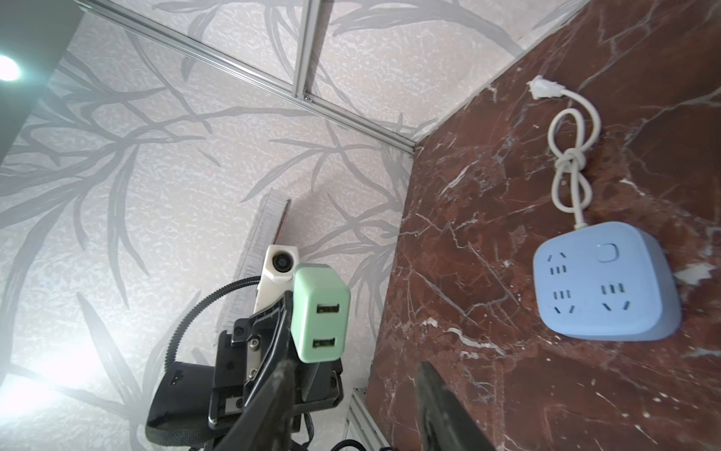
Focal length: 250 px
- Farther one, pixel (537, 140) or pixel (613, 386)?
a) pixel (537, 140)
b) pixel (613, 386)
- a) pixel (537, 140)
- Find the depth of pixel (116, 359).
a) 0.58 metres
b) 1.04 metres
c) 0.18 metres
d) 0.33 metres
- a) 0.58 metres
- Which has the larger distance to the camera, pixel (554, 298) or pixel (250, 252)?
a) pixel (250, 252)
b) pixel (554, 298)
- a) pixel (250, 252)
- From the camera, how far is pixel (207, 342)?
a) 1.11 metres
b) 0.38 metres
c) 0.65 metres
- c) 0.65 metres
